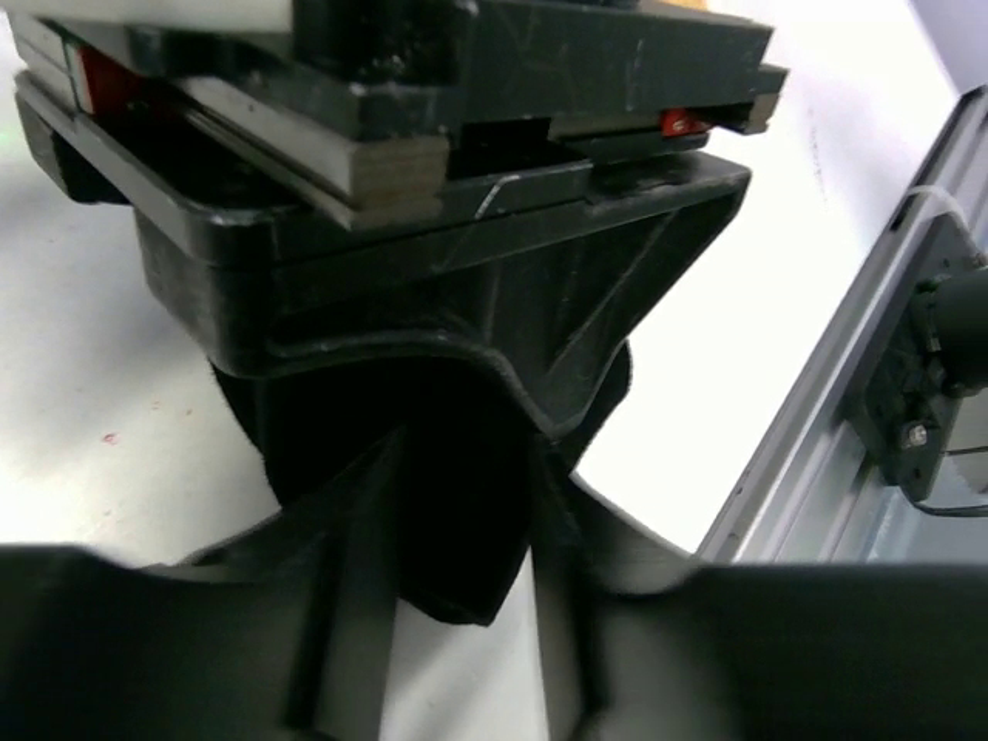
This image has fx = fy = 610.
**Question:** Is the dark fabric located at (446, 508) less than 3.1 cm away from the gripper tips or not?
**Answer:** yep

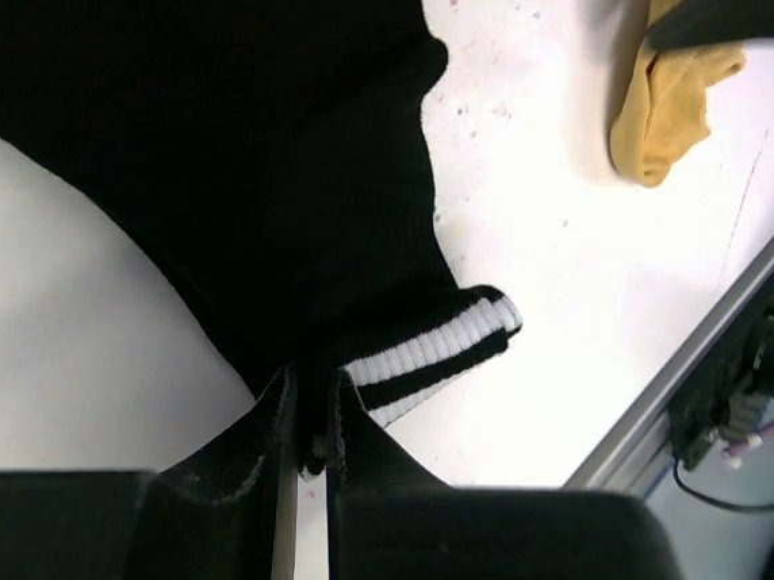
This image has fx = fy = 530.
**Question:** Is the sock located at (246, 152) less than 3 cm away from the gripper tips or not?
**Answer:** nope

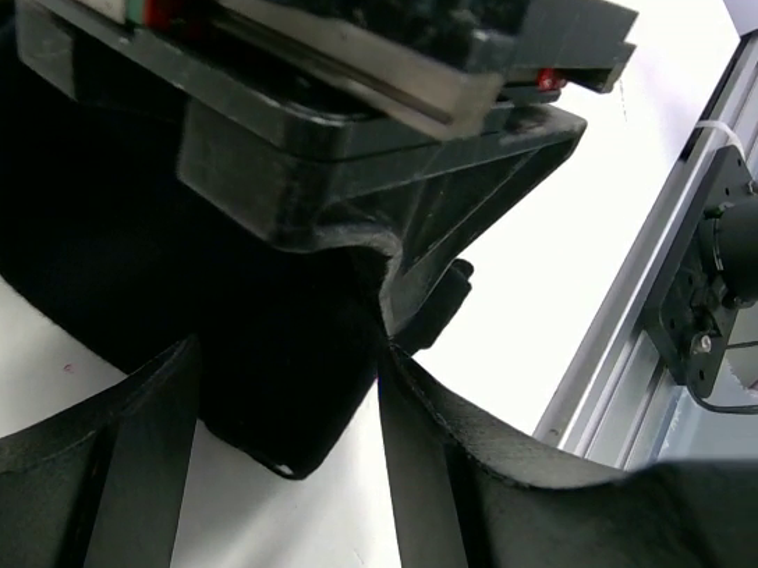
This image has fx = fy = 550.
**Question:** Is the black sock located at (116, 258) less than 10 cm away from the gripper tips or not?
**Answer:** yep

